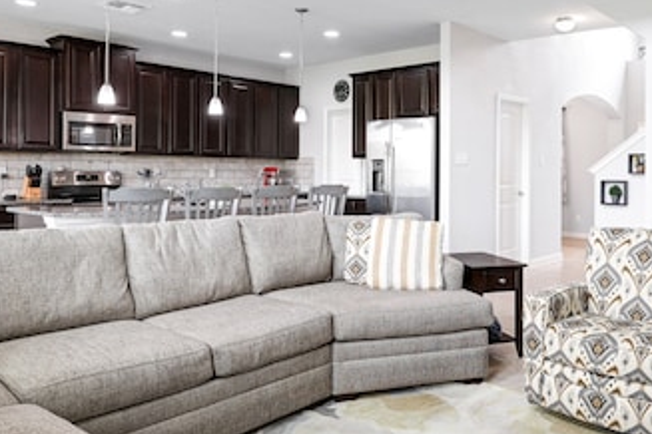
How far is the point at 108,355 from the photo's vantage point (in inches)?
92.5

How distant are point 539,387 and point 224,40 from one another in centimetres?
541

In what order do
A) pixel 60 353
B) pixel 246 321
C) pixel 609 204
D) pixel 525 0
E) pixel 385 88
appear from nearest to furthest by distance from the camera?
pixel 60 353 → pixel 246 321 → pixel 525 0 → pixel 609 204 → pixel 385 88

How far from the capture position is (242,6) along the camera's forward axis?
5.29 metres

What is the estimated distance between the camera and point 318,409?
297 centimetres

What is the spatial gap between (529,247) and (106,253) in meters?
5.28

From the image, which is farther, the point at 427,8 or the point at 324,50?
the point at 324,50

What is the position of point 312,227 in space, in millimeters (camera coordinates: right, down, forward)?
(-69, 55, 3637)

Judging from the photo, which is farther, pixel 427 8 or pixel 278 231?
pixel 427 8

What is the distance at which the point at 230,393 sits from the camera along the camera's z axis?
2597 millimetres

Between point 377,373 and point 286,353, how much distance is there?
541mm

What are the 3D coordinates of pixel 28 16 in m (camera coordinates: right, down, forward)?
(-2.86, -1.97, 6.02)

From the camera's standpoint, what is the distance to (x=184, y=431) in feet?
8.03

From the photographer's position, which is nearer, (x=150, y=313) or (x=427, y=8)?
(x=150, y=313)

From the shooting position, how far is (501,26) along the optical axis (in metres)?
5.64

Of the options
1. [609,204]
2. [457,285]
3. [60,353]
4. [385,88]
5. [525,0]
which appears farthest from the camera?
[385,88]

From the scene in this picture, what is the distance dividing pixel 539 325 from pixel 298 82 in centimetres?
643

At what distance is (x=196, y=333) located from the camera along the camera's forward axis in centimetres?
264

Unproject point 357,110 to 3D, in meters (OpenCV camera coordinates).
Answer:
(0.40, -1.30, 7.15)

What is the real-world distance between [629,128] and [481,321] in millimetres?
7821

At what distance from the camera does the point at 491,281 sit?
11.3 feet

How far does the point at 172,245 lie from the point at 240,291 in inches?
17.6

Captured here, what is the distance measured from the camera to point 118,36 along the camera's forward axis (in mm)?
6755
